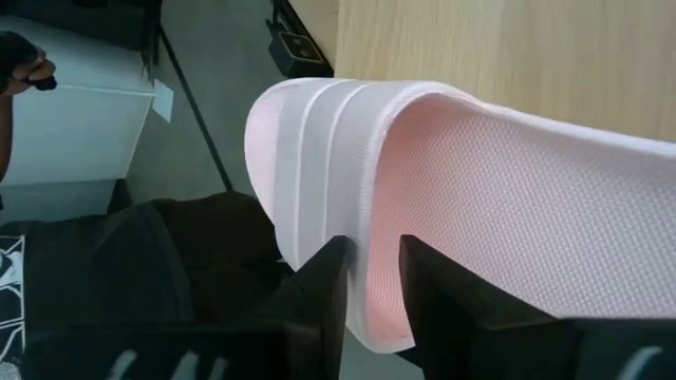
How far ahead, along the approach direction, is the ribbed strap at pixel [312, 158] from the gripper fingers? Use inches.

1.9 inches.

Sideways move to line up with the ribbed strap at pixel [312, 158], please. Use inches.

Left by 1.0 inches.

